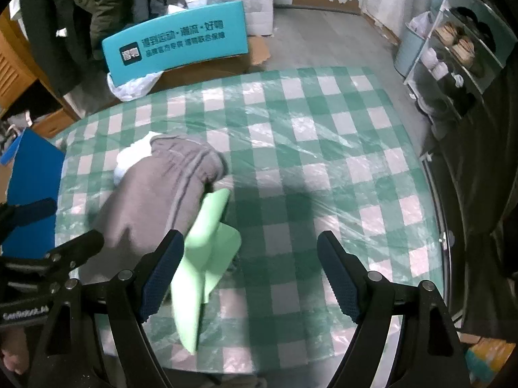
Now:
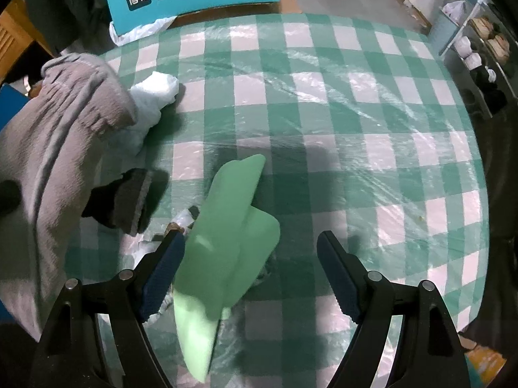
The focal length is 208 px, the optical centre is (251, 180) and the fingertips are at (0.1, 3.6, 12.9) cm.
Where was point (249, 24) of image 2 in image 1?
[217, 88]
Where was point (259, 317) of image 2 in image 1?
[232, 300]
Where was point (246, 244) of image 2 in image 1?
[216, 248]
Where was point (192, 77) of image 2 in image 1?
[177, 133]
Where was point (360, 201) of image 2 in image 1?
[300, 215]
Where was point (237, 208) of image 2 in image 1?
[209, 223]
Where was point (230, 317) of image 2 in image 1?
[209, 301]
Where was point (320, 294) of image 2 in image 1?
[273, 283]
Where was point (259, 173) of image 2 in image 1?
[225, 201]
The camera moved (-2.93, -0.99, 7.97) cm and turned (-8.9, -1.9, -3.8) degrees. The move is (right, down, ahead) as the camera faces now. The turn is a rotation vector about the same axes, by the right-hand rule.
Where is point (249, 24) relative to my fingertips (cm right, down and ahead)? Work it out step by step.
In image 1: (217, 88)
Lens distortion: too large to triangulate
Depth by eye: about 18.5 cm
Right of the camera: about -0.2 cm
Down from the camera: about -17.5 cm
From the fingertips = (right, down, depth) - fingertips = (-0.2, -17.5, 18.5) - (0.1, 3.6, 12.9) = (-0.3, -21.1, 5.6) cm
Between the fingers? no
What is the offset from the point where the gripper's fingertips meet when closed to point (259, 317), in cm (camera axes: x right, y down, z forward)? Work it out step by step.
In image 1: (232, 300)
Lens distortion: noticeable, but triangulation still works here
With the camera's turn undone = (232, 300) rotated by (8.9, 1.9, 3.8) degrees = (234, 259)
Shift in y = 259 - 317 = -58 px
Pixels from centre = 259 - 180 = 79 px
Depth = (focal length * move down - pixels from centre * move ahead) / shift = (208 * (-0.99) - 79 * 7.97) / (-58) = (-205.92 - 629.63) / (-58) = -835.55 / (-58) = 14.4 cm
Right of the camera: about 0.7 cm
Down from the camera: about 11.3 cm
From the fingertips = (right, down, depth) - fingertips = (0.7, 11.3, 14.4) - (0.1, 3.6, 12.9) = (0.6, 7.7, 1.5) cm
Between the fingers? no
